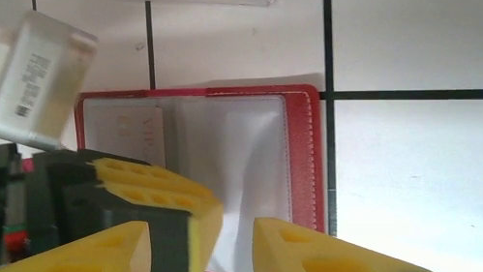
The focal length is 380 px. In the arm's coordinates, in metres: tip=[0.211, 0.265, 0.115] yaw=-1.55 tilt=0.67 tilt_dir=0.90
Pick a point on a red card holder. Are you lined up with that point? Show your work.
Red card holder: at (307, 154)
Where the gripper would land if lowered straight down: (310, 161)
Offset right in the picture ~ -0.001 m
Offset up in the picture ~ 0.003 m
Picture right, in the arm's axes = (cos(yaw), sin(yaw)) = (cos(-1.55), sin(-1.55)) = (0.021, -1.000)
Picture up, in the arm's axes = (-sin(yaw), cos(yaw)) = (1.000, 0.021)
Move = offset right * picture right + offset up * picture up = -0.001 * (0.021, -1.000) + 0.003 * (1.000, 0.021) = (0.003, 0.001) m
Target = tip + move = (0.211, 0.265) + (0.003, 0.001) = (0.214, 0.266) m
Distance to move = sqrt(0.003**2 + 0.001**2) = 0.003 m
Lined up (within 0.02 m)? 0.003 < 0.02, so yes
